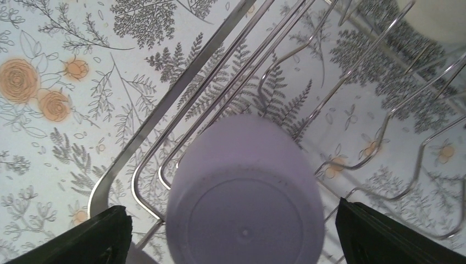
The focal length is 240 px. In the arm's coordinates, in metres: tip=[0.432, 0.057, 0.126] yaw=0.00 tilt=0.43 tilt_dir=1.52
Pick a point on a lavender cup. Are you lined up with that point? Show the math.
Lavender cup: pixel (244, 192)
Spot straight below the gripper: (238, 218)
Offset right in the picture ≈ 0.002 m
Offset up in the picture ≈ 0.013 m
Picture right, in the arm's axes = (cos(yaw), sin(yaw)) = (cos(0.00), sin(0.00)) = (1.000, 0.000)
Picture up, in the arm's axes = (-sin(yaw), cos(yaw)) = (0.000, 1.000)
Move = offset right × picture right + offset up × picture up = 0.002 × (1.000, 0.000) + 0.013 × (0.000, 1.000) = (0.002, 0.013) m
New position = tip + move = (0.432, 0.057) + (0.002, 0.013) = (0.434, 0.070) m
Distance to move = √(0.002² + 0.013²) = 0.013 m
Lined up (within 0.02 m)? 0.013 < 0.02, so yes
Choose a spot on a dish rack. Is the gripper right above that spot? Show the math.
Dish rack: pixel (165, 104)
Spot straight below the gripper: (238, 218)
Offset right in the picture ≈ -0.063 m
Offset up in the picture ≈ 0.059 m
Picture right, in the arm's axes = (cos(yaw), sin(yaw)) = (cos(0.00), sin(0.00)) = (1.000, 0.000)
Picture up, in the arm's axes = (-sin(yaw), cos(yaw)) = (0.000, 1.000)
Move = offset right × picture right + offset up × picture up = -0.063 × (1.000, 0.000) + 0.059 × (0.000, 1.000) = (-0.063, 0.059) m
New position = tip + move = (0.432, 0.057) + (-0.063, 0.059) = (0.369, 0.116) m
Distance to move = √((-0.063)² + 0.059²) = 0.086 m
Lined up (within 0.02 m)? 0.086 ≥ 0.02, so no
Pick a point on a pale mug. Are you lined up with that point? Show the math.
Pale mug: pixel (439, 19)
Spot straight below the gripper: (238, 218)
Offset right in the picture ≈ 0.131 m
Offset up in the picture ≈ 0.104 m
Picture right, in the arm's axes = (cos(yaw), sin(yaw)) = (cos(0.00), sin(0.00)) = (1.000, 0.000)
Picture up, in the arm's axes = (-sin(yaw), cos(yaw)) = (0.000, 1.000)
Move = offset right × picture right + offset up × picture up = 0.131 × (1.000, 0.000) + 0.104 × (0.000, 1.000) = (0.131, 0.104) m
New position = tip + move = (0.432, 0.057) + (0.131, 0.104) = (0.563, 0.161) m
Distance to move = √(0.131² + 0.104²) = 0.167 m
Lined up (within 0.02 m)? 0.167 ≥ 0.02, so no
